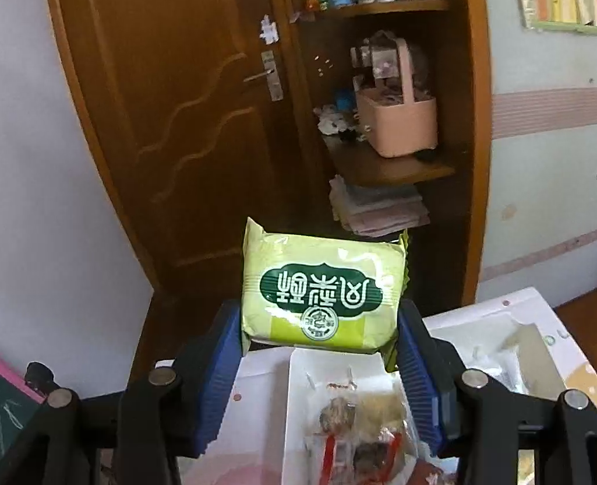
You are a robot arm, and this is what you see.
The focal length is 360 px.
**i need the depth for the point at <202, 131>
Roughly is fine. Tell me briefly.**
It's 131 cm away.

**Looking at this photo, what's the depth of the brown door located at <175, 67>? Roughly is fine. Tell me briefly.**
Depth: 116 cm.

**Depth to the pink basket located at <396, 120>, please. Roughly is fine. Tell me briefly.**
Around 86 cm.

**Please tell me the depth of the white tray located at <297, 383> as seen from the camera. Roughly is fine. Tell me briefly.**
Around 42 cm.

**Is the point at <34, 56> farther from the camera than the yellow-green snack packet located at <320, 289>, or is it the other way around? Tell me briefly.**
That's the point at <34, 56>.

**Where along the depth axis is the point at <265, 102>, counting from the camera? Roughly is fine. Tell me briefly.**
Roughly 127 cm.

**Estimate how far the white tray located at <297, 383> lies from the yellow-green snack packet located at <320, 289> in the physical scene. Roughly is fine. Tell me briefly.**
Just about 35 cm.

